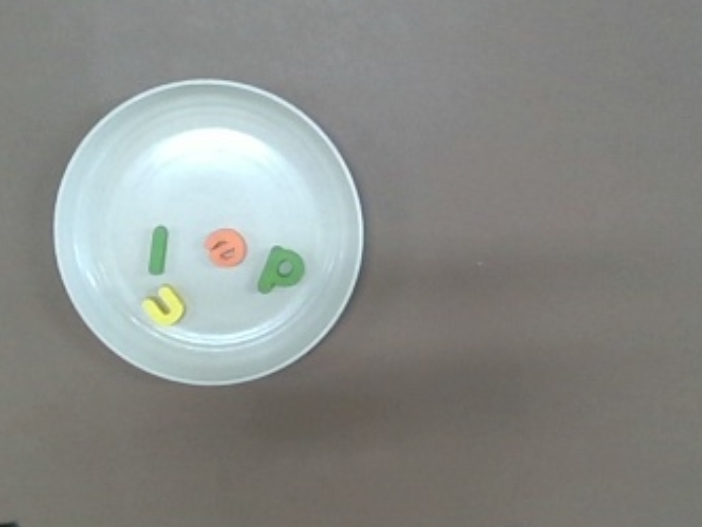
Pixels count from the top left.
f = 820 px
> What depth does the camera see pixel (650, 83) at? A rough figure will do.
The camera is 54 centimetres from pixel (650, 83).
> distance from camera to pixel (373, 125)? A rough figure will do.
Pixel (373, 125) sits about 54 centimetres away.
> Looking at this photo, what's the depth of pixel (588, 221)? A rough figure will do.
That's 55 centimetres.
> How far does the camera sit from pixel (121, 13)? A rough figure will do.
That's 52 centimetres.
> Measure how far pixel (373, 125) and pixel (121, 13) are from each other. A rough figure will do.
About 18 centimetres.
